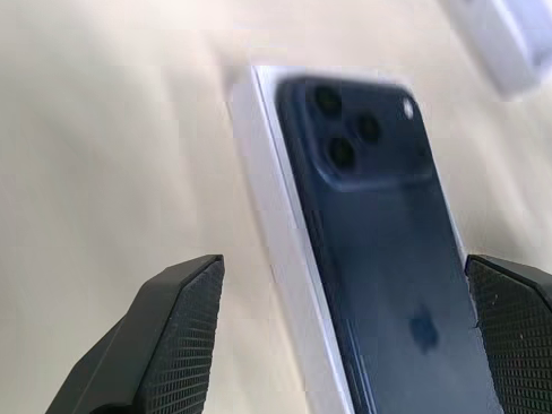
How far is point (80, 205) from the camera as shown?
117 mm

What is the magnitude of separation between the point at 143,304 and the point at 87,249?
4.8 centimetres

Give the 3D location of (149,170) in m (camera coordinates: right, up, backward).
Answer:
(-0.036, 0.010, -0.131)

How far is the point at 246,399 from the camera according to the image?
0.12m

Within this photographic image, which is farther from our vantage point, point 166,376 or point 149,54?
point 149,54

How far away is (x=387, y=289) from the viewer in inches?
5.72

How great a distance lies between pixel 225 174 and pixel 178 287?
7.3cm

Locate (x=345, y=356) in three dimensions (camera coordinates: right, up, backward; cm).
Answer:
(2.0, -4.4, -12.8)

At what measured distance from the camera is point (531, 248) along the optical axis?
0.25 meters

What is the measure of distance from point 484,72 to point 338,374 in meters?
0.24

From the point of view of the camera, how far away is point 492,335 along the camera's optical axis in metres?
0.09

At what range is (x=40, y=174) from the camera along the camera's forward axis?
0.11m

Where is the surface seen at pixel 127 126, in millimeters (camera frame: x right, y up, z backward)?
(-43, 23, -132)

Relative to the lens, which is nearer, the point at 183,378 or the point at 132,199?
the point at 183,378

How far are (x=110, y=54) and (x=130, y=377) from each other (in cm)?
10.7

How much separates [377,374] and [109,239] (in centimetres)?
8.6

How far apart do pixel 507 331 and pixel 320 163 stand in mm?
81

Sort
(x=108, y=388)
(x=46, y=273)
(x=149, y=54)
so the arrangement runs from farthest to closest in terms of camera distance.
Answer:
1. (x=149, y=54)
2. (x=46, y=273)
3. (x=108, y=388)

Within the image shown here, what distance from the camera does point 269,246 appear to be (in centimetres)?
14.7

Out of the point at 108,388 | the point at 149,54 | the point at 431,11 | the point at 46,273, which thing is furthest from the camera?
the point at 431,11

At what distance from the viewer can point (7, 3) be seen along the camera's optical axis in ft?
0.41

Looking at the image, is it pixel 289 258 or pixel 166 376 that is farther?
pixel 289 258

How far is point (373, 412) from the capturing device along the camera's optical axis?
12.6 centimetres
